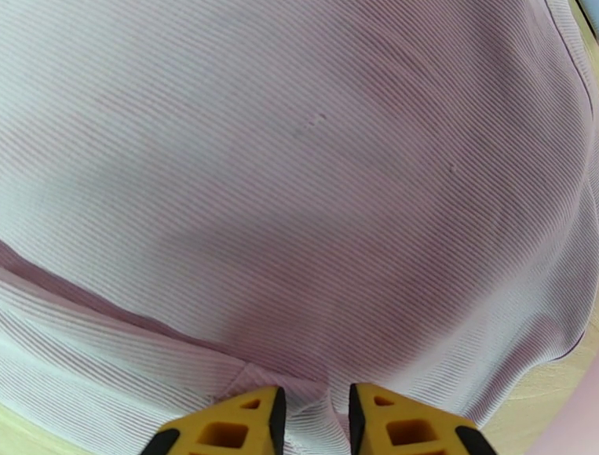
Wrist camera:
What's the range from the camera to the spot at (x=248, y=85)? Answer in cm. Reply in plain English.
The spot at (x=248, y=85) has a depth from the camera of 7.3 cm.
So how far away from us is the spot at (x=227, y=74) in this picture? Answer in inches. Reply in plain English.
The distance from the camera to the spot at (x=227, y=74) is 2.8 in.
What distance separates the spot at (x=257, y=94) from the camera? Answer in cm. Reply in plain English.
The depth of the spot at (x=257, y=94) is 7.5 cm.
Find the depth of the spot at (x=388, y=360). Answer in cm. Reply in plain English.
Measured from the camera, the spot at (x=388, y=360) is 11.1 cm away.
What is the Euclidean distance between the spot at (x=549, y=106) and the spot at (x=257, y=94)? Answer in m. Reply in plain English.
distance from the spot at (x=549, y=106) to the spot at (x=257, y=94) is roughly 0.119 m
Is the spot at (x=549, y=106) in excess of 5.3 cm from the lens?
yes
